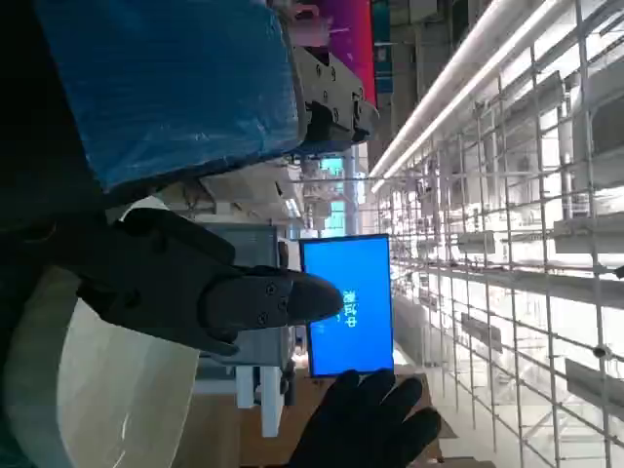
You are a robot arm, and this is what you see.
Operator: What's the distance to the spot at 366,37 from the camera position, in m?
Robot: Roughly 1.940 meters.
Operator: What depth does the camera see the spot at 143,339 at, in m?
Robot: I'd estimate 0.419 meters.
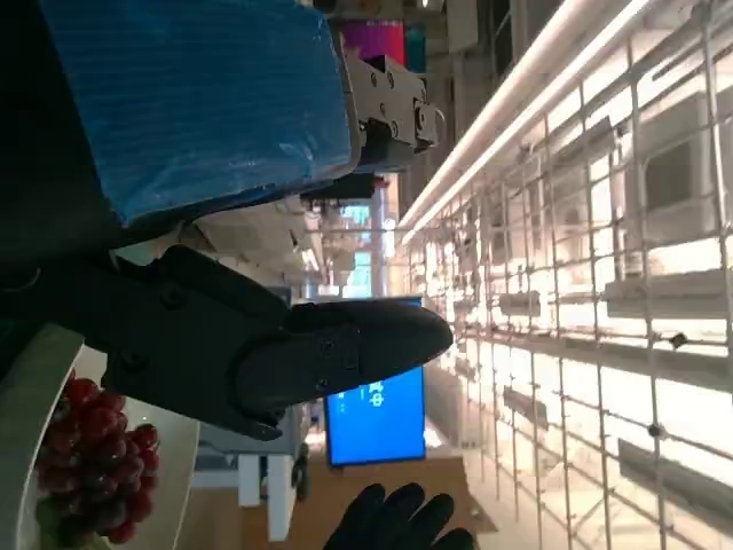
Operator: What's the distance to the spot at 56,347 from the camera position, in m?
Robot: Roughly 0.260 meters.
Operator: What depth does the camera see the spot at 403,403 at, in m?
Robot: I'd estimate 1.616 meters.
